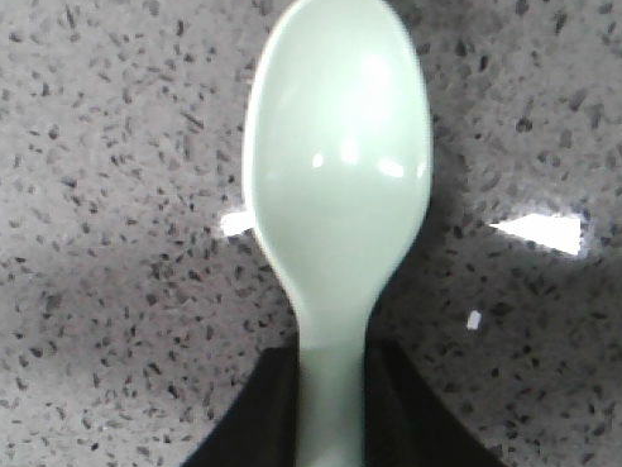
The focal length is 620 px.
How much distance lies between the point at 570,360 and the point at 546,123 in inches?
1.92

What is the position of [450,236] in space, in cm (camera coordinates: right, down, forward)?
(2.8, 0.1, 12.6)

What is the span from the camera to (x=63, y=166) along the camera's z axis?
132mm

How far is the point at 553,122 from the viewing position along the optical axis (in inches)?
4.66

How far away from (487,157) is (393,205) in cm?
2.3

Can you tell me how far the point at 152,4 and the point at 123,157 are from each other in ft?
0.10

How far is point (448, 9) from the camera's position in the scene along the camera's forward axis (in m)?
0.12

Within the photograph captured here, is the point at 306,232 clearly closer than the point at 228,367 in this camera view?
Yes

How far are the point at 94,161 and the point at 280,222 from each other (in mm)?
45

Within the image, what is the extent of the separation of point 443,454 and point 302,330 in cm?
4.4

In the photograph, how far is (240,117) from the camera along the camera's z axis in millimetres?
125

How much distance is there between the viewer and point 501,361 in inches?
5.14

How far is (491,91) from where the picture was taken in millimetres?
119

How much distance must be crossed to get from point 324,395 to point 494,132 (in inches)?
2.36

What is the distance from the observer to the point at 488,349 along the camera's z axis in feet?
0.43

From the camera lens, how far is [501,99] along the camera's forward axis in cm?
11.9

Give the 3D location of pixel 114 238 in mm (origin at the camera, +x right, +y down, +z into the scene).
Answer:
(-42, 1, 135)

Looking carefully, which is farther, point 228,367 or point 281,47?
point 228,367

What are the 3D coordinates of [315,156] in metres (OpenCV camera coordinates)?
(0.001, -0.014, 0.111)

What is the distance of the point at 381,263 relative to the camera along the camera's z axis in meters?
0.12

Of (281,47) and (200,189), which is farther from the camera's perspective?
(200,189)
